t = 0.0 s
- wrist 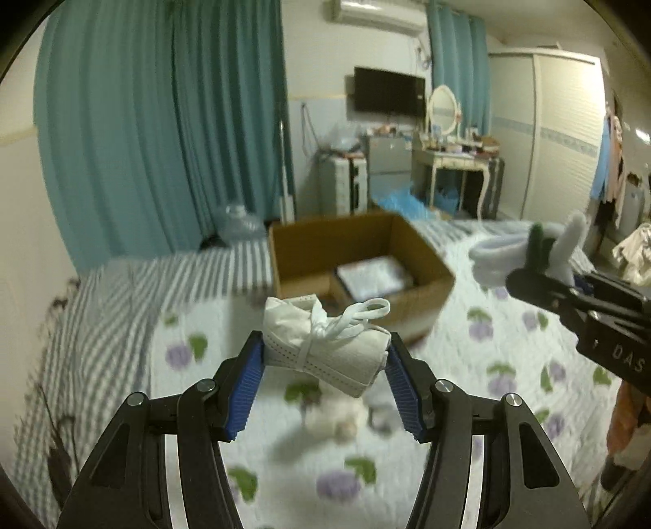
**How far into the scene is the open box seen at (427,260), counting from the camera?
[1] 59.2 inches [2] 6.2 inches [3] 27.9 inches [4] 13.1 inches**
4

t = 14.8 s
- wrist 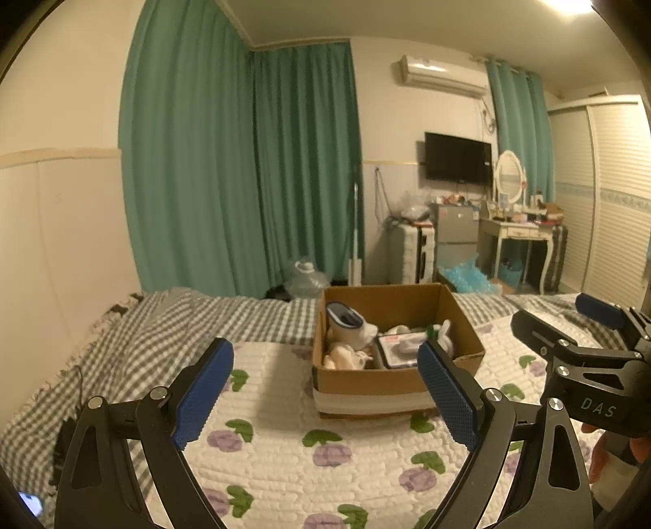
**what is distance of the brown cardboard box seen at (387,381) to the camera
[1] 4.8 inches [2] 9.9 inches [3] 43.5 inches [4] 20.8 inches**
2

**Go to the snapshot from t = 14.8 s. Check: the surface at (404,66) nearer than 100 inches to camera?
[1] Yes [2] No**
1

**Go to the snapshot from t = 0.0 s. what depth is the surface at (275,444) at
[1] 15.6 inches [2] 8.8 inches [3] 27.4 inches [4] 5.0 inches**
2

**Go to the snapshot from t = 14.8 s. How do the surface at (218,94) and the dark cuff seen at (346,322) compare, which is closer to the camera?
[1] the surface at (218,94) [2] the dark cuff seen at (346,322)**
2

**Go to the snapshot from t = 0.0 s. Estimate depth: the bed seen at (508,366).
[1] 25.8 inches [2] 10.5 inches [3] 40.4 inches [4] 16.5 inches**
2

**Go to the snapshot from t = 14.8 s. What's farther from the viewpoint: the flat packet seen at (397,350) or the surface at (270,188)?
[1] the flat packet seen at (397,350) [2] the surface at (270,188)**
2

